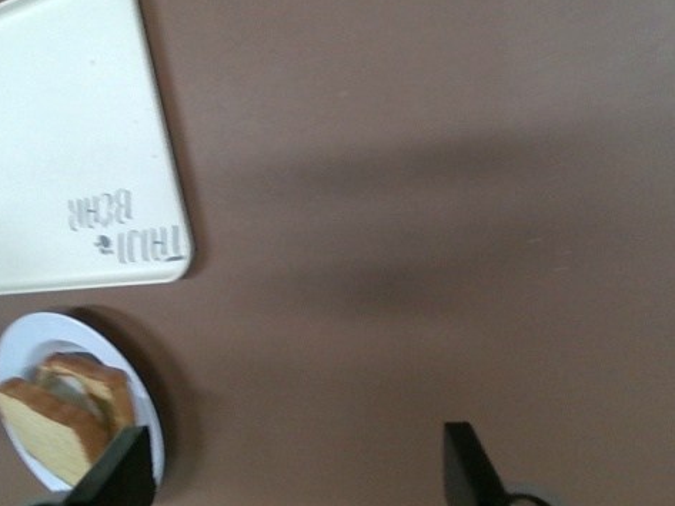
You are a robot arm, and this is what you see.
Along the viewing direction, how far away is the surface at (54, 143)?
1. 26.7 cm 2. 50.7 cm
2
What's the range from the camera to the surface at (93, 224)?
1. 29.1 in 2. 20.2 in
2
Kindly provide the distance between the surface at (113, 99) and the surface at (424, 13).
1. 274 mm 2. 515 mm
1
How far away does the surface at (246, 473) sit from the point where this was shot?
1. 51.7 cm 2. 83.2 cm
1
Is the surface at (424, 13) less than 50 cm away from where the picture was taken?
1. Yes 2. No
1
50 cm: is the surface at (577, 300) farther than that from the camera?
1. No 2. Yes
1
